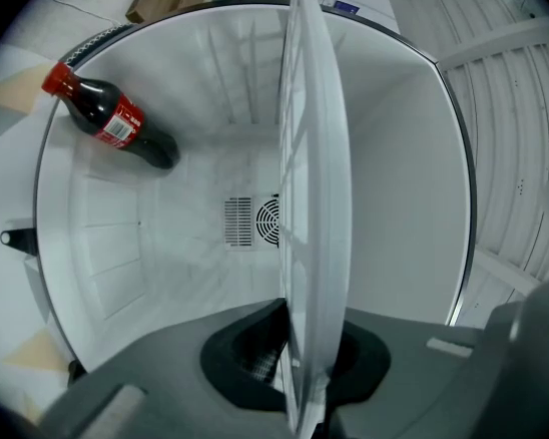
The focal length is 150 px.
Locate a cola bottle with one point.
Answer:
(111, 123)

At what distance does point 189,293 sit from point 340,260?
13.07 inches

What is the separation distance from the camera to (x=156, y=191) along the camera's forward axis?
0.852ft

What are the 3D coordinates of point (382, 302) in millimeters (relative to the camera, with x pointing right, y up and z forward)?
(152, -119, 167)

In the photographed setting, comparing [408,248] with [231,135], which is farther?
[231,135]

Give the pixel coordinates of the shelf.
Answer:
(311,173)

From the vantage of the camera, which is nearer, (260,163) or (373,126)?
(373,126)

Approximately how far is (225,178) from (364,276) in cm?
29.6

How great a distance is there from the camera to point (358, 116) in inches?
7.62

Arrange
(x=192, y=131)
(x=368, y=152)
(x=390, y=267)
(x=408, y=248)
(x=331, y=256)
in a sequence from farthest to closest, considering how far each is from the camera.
(x=192, y=131) → (x=368, y=152) → (x=390, y=267) → (x=408, y=248) → (x=331, y=256)

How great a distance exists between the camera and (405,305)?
12.7 centimetres

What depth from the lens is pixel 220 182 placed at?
0.27 metres

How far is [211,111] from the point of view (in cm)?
20.4

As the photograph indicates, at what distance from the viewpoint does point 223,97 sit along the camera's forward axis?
0.580 ft

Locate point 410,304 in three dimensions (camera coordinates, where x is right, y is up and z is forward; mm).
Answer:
(157, -99, 121)

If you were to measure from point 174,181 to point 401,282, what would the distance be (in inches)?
15.62

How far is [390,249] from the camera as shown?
163 millimetres

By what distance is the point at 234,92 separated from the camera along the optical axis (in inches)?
6.65

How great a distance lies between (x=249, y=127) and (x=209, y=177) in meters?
0.12
